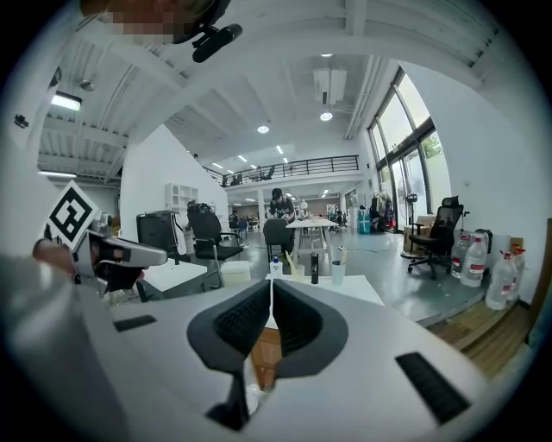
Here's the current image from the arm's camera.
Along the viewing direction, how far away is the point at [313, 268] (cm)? It's roughly 67 centimeters from the lens.
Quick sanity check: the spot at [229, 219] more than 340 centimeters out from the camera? yes
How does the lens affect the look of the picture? It is a wide fisheye view, with curved lines and dark, rounded corners.
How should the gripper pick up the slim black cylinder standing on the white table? Grip its sides gently and keep it upright.
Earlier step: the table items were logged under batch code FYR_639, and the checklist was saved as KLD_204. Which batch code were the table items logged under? FYR_639
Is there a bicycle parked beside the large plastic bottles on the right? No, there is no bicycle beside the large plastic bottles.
